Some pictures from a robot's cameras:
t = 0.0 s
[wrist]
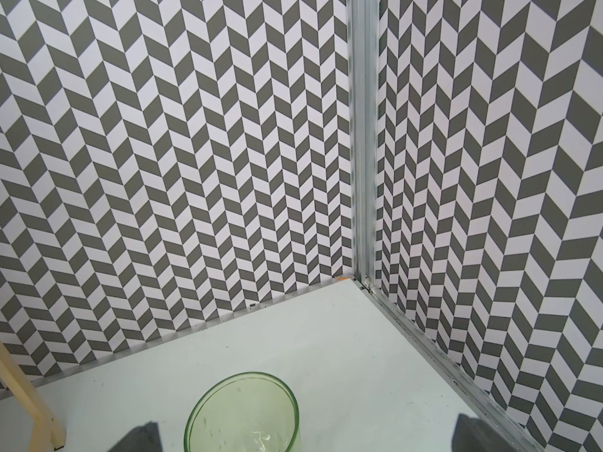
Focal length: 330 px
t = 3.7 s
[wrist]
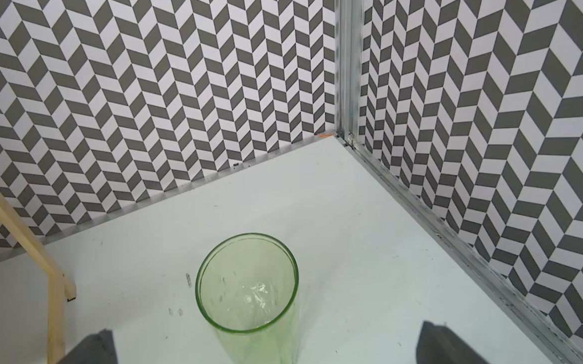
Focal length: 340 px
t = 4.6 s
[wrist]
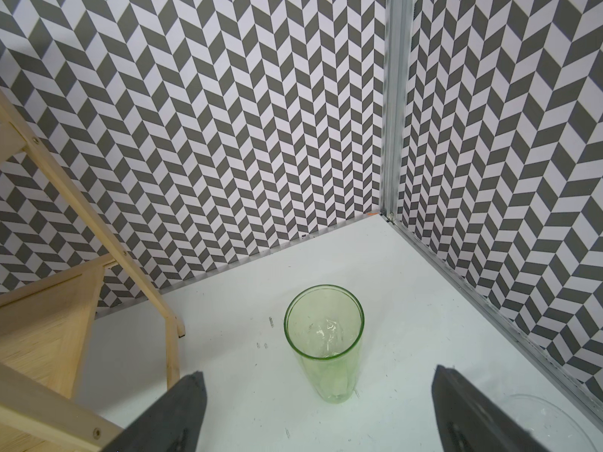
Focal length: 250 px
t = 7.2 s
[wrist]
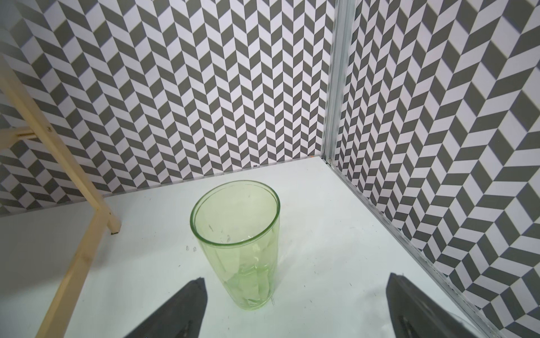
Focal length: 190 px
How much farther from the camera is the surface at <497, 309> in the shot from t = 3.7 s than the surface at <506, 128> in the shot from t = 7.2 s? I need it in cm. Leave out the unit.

18.3

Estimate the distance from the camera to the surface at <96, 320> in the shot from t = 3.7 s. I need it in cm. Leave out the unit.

39.0

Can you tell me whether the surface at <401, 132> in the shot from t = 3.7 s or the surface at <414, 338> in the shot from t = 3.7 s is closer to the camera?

surface at <414, 338> in the shot from t = 3.7 s

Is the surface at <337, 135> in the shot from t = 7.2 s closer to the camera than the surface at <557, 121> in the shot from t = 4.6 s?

no

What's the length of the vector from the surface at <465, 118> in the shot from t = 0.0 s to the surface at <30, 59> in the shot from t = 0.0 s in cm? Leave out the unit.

48.0

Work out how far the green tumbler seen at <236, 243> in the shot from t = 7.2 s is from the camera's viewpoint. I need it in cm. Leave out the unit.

14.6

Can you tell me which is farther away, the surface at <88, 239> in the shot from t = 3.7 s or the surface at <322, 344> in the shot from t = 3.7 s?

surface at <88, 239> in the shot from t = 3.7 s

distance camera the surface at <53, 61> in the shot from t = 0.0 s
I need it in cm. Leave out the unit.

36.4

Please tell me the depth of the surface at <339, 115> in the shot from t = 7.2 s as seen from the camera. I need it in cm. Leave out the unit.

51.7

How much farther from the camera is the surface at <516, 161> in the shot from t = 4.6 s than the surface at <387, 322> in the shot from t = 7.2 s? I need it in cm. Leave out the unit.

10.8

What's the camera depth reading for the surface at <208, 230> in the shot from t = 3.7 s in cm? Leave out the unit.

48.1

